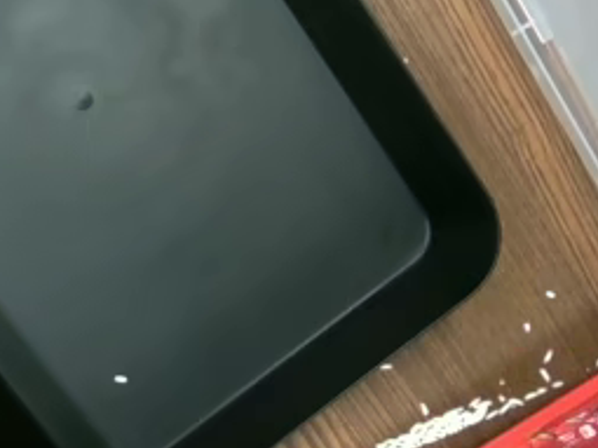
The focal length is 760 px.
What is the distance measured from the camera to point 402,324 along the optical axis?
11.48 inches

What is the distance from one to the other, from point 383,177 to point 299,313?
0.063 metres

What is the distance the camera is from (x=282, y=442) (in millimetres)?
300

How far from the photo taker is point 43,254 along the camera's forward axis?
27.9 cm

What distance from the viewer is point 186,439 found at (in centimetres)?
29.1

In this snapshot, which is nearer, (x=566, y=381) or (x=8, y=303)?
(x=8, y=303)

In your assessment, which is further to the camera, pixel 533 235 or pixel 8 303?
pixel 533 235

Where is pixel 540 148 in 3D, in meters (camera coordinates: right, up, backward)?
(0.099, 0.031, -0.318)

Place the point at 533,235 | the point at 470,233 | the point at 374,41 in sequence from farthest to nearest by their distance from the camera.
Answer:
the point at 533,235 → the point at 470,233 → the point at 374,41

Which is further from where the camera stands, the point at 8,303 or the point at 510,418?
the point at 510,418

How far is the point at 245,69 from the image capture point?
291 millimetres

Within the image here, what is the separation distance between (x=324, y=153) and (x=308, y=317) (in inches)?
2.54

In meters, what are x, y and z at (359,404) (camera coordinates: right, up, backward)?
(0.024, -0.073, -0.306)

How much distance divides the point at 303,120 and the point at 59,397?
14.0 centimetres

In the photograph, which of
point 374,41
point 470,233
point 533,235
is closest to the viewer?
point 374,41

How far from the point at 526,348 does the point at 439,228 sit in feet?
0.215

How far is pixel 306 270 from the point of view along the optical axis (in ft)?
0.979

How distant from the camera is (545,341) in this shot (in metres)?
0.321

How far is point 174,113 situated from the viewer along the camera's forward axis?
0.939ft

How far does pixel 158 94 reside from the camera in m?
0.285

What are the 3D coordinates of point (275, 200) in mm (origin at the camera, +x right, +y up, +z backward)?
(-9, 9, -295)

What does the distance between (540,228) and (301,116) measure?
111 millimetres

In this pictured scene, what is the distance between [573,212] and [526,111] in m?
0.047
